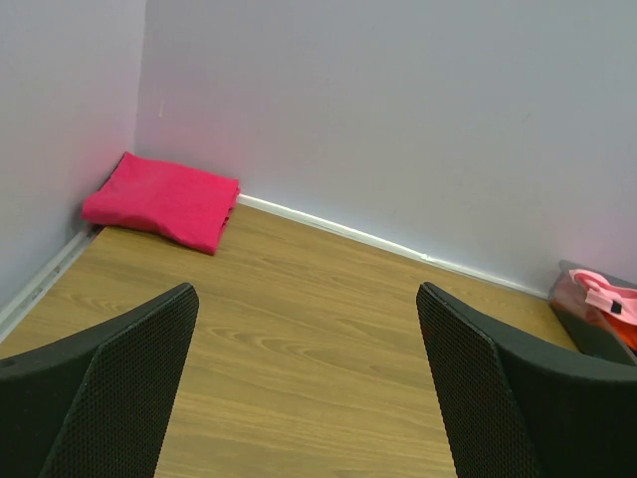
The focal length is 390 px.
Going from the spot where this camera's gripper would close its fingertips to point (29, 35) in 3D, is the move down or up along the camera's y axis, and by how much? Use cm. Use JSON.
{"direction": "up", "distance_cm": 22.2}

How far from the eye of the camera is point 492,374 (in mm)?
85

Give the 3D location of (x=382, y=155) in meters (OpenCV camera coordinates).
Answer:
(0.114, -0.165, 0.726)

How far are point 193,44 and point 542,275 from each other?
85.4cm

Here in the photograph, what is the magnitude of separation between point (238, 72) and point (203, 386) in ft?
1.62

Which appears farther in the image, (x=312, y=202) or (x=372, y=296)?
(x=312, y=202)

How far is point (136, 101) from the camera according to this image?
0.67 metres

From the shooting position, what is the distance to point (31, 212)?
45.9cm

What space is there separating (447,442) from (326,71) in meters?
0.57

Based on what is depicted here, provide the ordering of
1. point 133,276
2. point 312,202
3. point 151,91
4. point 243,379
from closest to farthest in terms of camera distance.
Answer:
1. point 243,379
2. point 133,276
3. point 151,91
4. point 312,202

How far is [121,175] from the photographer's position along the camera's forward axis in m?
0.63

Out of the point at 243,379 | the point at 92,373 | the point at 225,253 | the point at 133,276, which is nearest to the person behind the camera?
the point at 92,373

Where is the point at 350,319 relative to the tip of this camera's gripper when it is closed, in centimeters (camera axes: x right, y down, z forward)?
(5.0, 9.6, 43.7)

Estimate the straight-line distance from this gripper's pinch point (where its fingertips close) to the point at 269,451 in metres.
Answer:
0.31

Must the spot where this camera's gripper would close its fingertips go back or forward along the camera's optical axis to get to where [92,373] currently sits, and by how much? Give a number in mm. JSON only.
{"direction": "back", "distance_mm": 67}

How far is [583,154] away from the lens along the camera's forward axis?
0.73m

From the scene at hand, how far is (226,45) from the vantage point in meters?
0.62

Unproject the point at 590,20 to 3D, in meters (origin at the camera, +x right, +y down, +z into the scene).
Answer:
(0.423, -0.352, 0.606)

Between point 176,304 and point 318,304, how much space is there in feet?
1.53

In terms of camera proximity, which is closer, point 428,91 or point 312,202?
point 428,91

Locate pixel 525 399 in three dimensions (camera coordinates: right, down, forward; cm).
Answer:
(3.8, 2.9, 7.2)

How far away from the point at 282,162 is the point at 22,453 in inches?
27.27

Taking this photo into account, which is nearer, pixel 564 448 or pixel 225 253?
pixel 564 448

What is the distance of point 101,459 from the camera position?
0.281ft

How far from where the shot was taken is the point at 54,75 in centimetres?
43.1

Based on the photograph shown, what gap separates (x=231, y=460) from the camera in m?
0.37

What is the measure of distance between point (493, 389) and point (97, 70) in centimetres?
60.8
